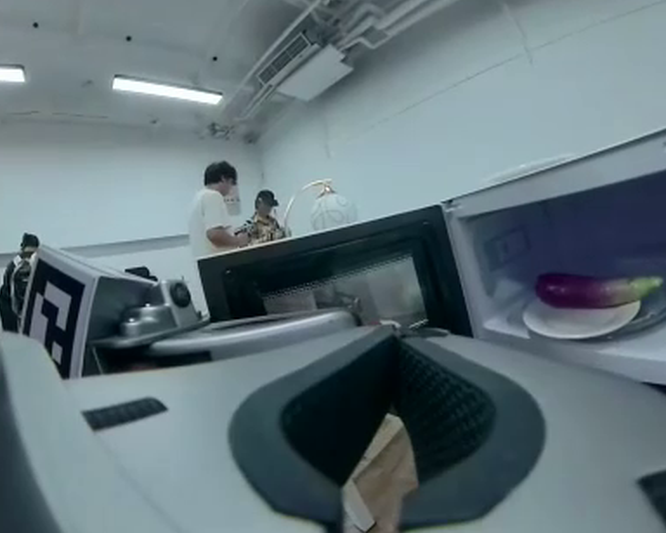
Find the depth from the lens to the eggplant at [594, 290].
That's 22.7 centimeters.
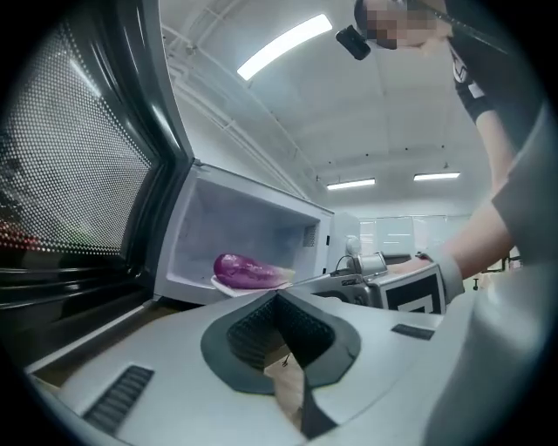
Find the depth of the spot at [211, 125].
That's 201.2 centimeters.
